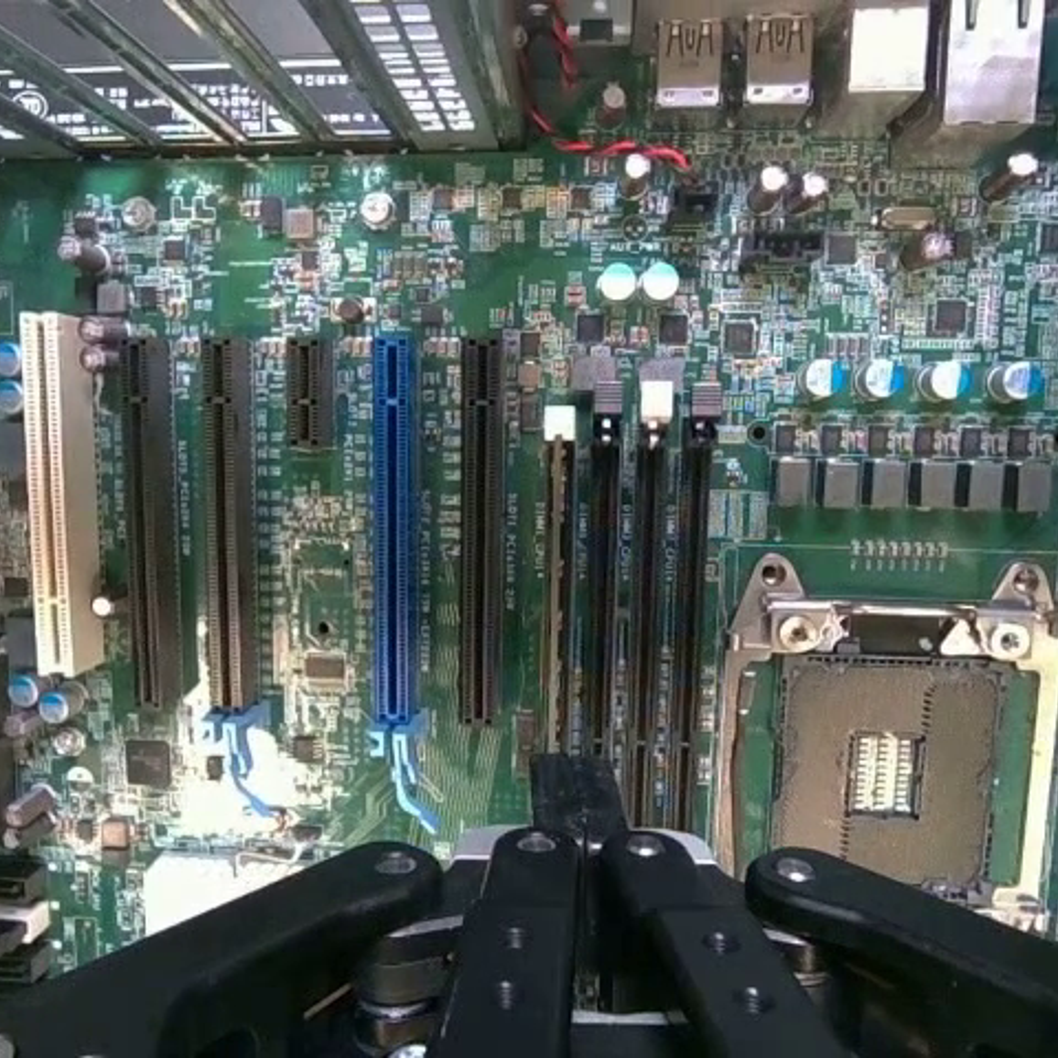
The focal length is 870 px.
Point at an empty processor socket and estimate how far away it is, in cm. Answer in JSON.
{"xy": [889, 761], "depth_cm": 20.2}
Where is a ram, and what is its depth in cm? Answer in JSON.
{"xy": [558, 596], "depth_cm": 20.4}
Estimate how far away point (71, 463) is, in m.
0.202
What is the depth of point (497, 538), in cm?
20.0
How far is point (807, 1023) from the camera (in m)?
0.072
